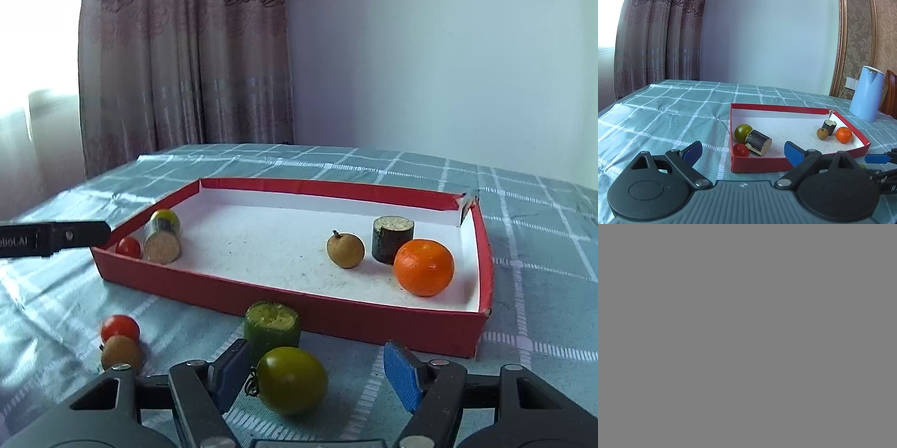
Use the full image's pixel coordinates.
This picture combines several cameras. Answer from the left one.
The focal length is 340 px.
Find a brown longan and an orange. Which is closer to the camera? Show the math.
Brown longan: at (345, 249), depth ≈ 26.0 cm
Orange: at (423, 267), depth ≈ 22.2 cm
Comparison: 22.2 < 26.0
Answer: orange
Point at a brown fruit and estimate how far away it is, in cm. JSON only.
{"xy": [121, 353], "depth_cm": 16.8}
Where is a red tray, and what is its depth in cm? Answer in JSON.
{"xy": [286, 300], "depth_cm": 19.5}
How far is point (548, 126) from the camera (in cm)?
77.5
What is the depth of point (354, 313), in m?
0.185
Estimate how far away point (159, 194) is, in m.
0.453
